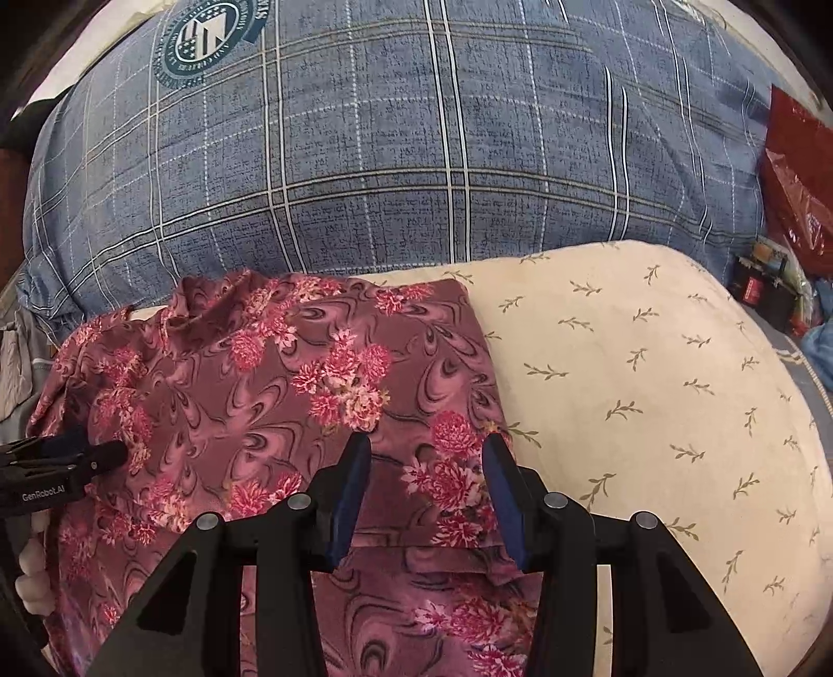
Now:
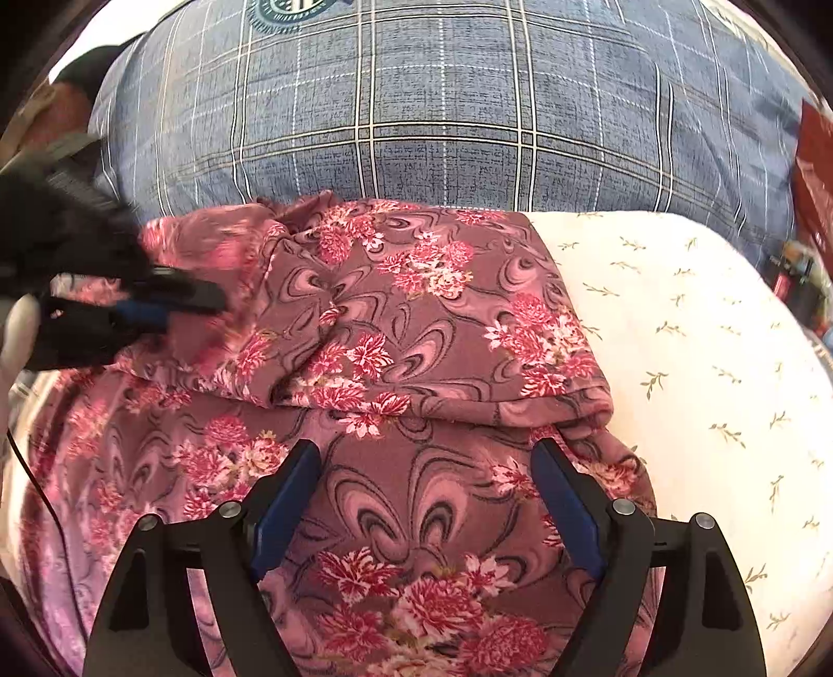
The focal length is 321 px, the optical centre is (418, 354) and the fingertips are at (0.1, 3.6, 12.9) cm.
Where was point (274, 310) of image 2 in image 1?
[194, 444]
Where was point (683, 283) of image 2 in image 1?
[643, 330]
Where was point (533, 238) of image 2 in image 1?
[463, 317]
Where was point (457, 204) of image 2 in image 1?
[387, 264]
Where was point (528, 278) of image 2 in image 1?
[452, 390]
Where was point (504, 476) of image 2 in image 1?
[424, 617]
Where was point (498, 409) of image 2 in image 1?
[405, 554]
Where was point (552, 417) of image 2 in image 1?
[461, 568]
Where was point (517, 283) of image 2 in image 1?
[439, 399]
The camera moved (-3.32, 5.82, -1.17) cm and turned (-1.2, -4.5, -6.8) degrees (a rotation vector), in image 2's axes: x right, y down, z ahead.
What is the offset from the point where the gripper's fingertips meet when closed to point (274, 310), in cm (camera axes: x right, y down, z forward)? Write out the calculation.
Match in image 1: (194, 444)
Lens distortion: too large to triangulate
Depth ≈ 15.8 cm
Right of the camera ≈ -7.7 cm
Down from the camera ≈ -2.4 cm
From the fingertips = (right, down, depth) − fingertips = (-7.7, -2.4, 15.8) − (0.1, 3.6, 12.9) = (-7.8, -6.0, 2.9) cm
Is that point where the fingertips would close? no
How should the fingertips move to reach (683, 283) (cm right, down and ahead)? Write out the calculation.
Match in image 1: (643, 330)
Lens distortion: too large to triangulate
Depth ≈ 19.5 cm
Right of the camera ≈ 22.2 cm
Down from the camera ≈ -6.0 cm
From the fingertips = (right, down, depth) − fingertips = (22.2, -6.0, 19.5) − (0.1, 3.6, 12.9) = (22.1, -9.6, 6.6) cm
Is that point where the fingertips would close? no
